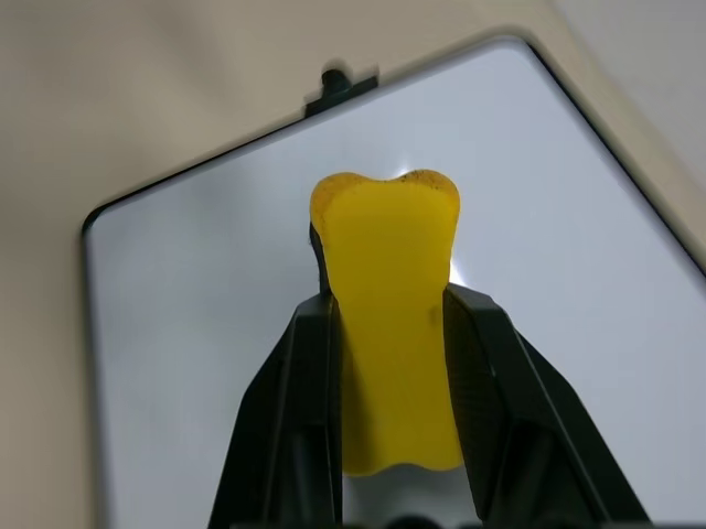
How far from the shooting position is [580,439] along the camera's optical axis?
0.062 metres

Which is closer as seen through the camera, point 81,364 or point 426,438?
point 426,438

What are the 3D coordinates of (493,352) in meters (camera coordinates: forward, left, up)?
(0.071, -0.024, -0.014)

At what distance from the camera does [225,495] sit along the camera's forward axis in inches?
2.26

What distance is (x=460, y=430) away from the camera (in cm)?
8.7

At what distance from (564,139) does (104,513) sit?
0.202 meters

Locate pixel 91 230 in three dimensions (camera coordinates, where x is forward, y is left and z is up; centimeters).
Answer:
(17.9, 10.6, 1.4)

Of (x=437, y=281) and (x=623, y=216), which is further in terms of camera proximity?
(x=623, y=216)

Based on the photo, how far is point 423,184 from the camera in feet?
0.321

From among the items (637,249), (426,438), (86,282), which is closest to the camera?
(426,438)

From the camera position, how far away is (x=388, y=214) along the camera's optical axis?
0.097m

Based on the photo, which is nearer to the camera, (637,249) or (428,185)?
(428,185)

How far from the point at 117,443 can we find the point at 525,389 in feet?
0.457

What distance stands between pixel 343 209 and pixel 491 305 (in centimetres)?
3.7

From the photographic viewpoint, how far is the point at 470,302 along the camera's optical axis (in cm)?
8.8

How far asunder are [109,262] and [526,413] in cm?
16.3

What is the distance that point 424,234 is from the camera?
0.097 meters

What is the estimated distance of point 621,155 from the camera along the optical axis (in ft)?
0.481

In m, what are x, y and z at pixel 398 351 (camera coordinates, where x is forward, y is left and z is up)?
(0.096, -0.011, -0.019)

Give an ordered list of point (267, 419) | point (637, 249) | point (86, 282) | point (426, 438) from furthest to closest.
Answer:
point (86, 282) > point (637, 249) > point (426, 438) > point (267, 419)

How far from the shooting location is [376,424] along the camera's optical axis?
94mm
